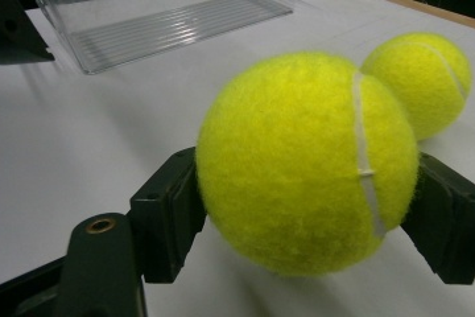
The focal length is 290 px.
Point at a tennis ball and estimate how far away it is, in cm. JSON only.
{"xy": [418, 62], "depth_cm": 15.2}
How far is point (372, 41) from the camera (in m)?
0.30
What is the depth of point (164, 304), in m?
0.12
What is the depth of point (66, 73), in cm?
24.4
